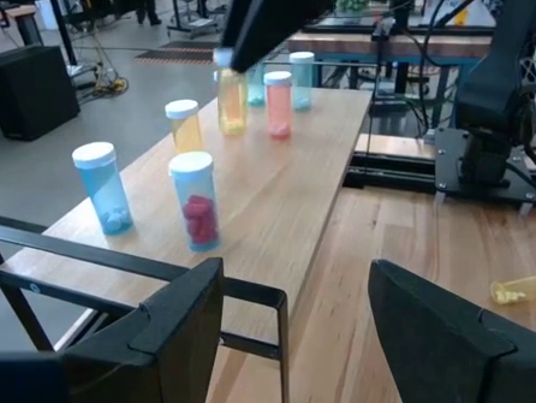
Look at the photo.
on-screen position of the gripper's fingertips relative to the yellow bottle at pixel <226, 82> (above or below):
below
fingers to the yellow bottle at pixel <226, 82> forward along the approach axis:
30.7 centimetres
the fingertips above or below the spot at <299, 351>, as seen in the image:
above
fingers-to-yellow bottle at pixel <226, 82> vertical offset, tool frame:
4.3 centimetres up
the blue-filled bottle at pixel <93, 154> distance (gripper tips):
19.0 centimetres
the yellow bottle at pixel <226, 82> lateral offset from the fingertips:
5.2 centimetres left
